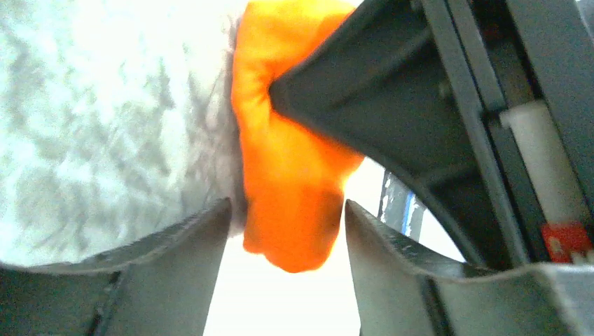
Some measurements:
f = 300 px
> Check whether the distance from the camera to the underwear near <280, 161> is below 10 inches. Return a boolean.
True
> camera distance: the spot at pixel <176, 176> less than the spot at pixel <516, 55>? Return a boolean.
False
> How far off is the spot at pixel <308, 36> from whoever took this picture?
4.8 inches
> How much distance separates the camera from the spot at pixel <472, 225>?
3.4 inches
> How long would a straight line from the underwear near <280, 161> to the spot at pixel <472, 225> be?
2.9 inches
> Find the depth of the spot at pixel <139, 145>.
4.6 inches
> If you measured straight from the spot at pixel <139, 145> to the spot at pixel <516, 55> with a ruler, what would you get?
4.9 inches
